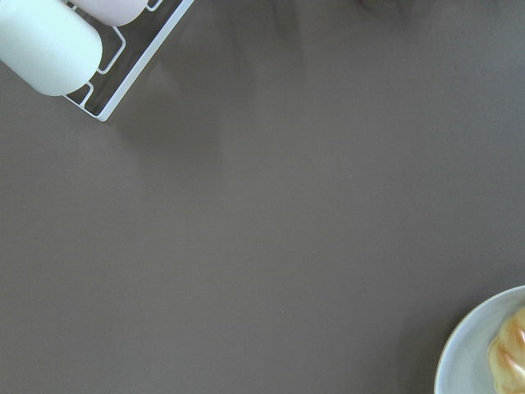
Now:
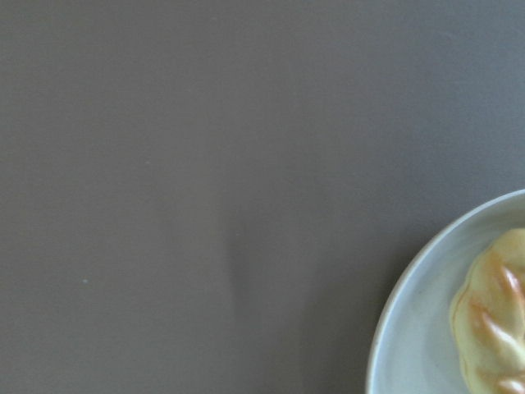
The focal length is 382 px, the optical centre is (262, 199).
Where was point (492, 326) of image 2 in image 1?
[510, 361]
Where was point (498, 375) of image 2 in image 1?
[514, 390]
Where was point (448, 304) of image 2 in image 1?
[486, 346]
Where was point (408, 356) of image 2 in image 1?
[459, 376]
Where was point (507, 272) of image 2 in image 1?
[520, 331]
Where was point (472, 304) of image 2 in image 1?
[499, 347]
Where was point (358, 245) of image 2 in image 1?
[429, 303]
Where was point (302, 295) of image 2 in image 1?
[392, 330]
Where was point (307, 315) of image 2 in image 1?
[394, 343]
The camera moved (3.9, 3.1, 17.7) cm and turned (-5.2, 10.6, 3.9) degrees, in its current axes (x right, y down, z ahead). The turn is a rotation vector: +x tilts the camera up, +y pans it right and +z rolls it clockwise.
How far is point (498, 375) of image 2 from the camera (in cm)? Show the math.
In image 1: (514, 390)
Lens distortion: small
Corrected for the turn = (514, 390) rotated by (5.2, -10.6, -3.9) degrees = (425, 320)
Disparity in x = 425 - 498 = -73 px
Pixels from centre = 425 - 262 = 163 px
Depth = (focal length × move right - pixels from centre × move ahead) / disparity = (382 × 3.9 - 163 × 17.7) / (-73) = (1489.8 - 2885.1) / (-73) = -1395.3 / (-73) = 19.1 cm
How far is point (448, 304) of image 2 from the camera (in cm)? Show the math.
In image 1: (486, 346)
Lens distortion: small
Corrected for the turn = (486, 346) rotated by (5.2, -10.6, -3.9) degrees = (402, 286)
Disparity in x = 402 - 448 = -46 px
Pixels from centre = 402 - 262 = 140 px
Depth = (focal length × move right - pixels from centre × move ahead) / disparity = (382 × 3.9 - 140 × 17.7) / (-46) = (1489.8 - 2478) / (-46) = -988.2 / (-46) = 21.5 cm
